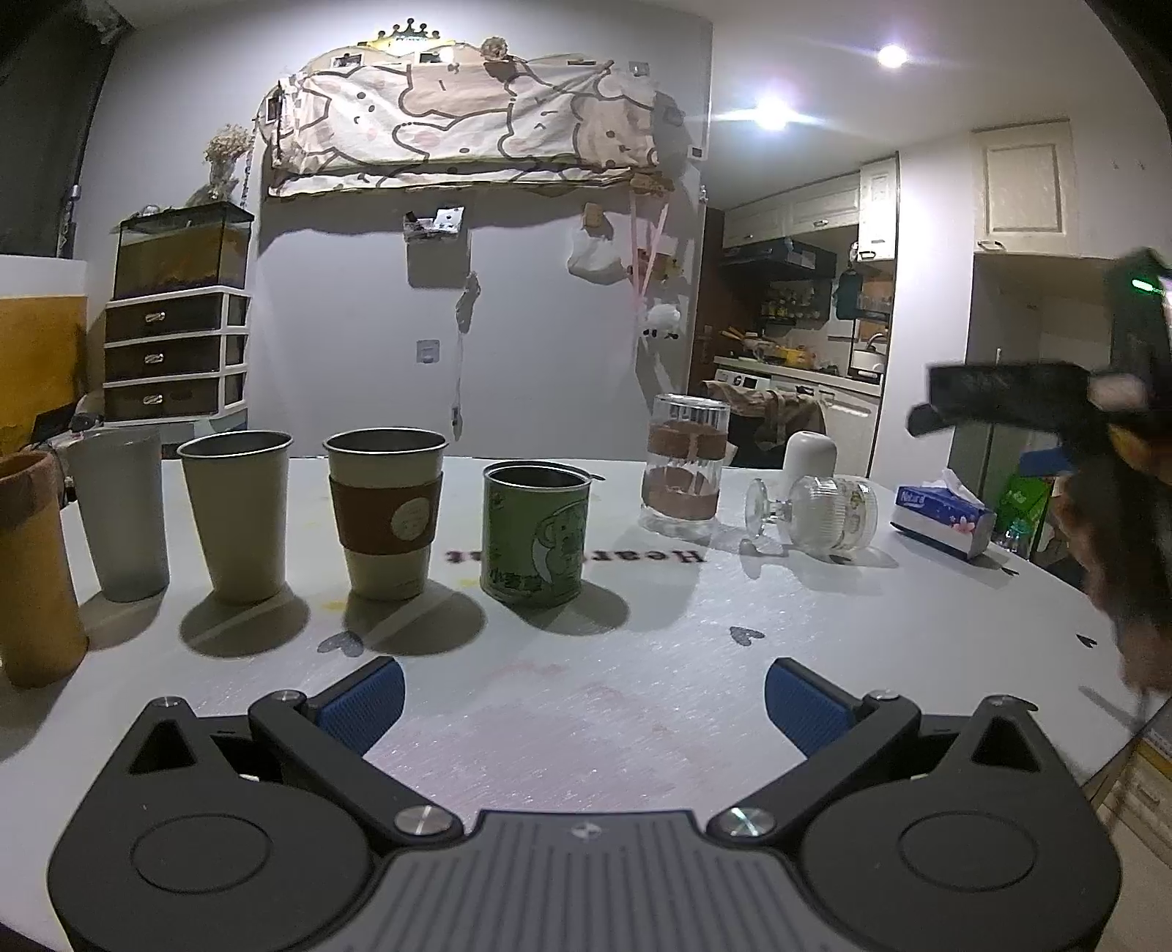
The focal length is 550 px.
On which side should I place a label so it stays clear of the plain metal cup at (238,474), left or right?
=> Right.
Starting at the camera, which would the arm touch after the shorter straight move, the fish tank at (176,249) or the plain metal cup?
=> The plain metal cup.
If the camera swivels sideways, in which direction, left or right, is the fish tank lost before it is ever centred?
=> Right.
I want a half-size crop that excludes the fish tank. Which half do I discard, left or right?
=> Left.
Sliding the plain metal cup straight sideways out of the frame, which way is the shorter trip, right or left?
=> Left.
